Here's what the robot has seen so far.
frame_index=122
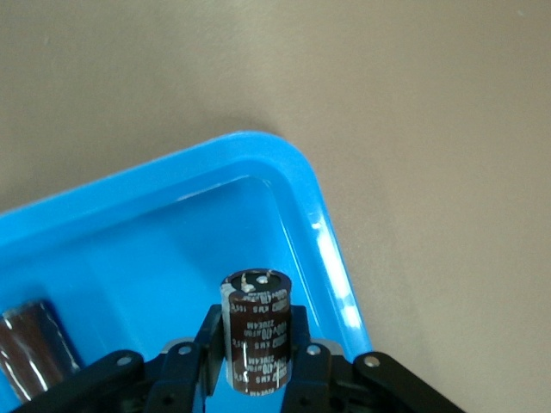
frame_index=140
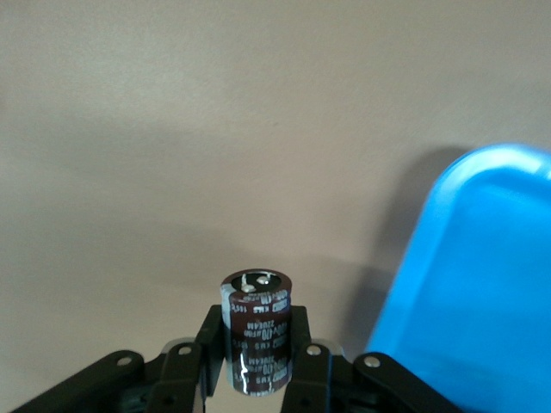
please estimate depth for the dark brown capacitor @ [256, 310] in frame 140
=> 12.8 centimeters
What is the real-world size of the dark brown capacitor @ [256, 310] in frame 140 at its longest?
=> 5.2 centimeters
